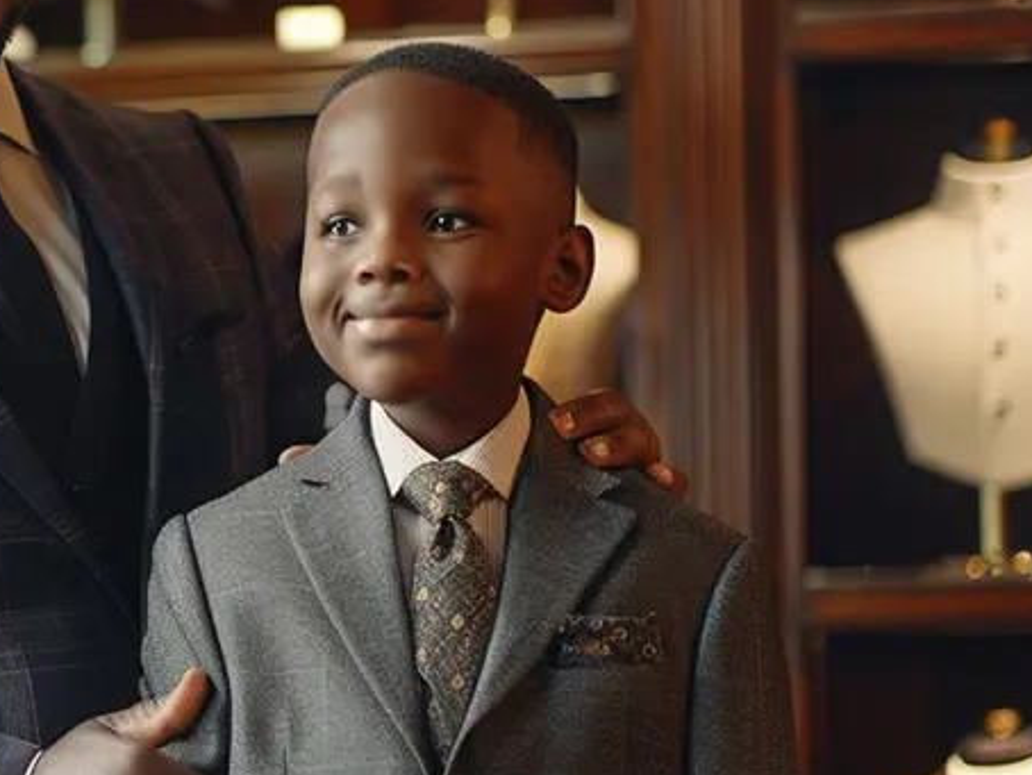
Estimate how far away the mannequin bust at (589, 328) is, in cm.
391.2
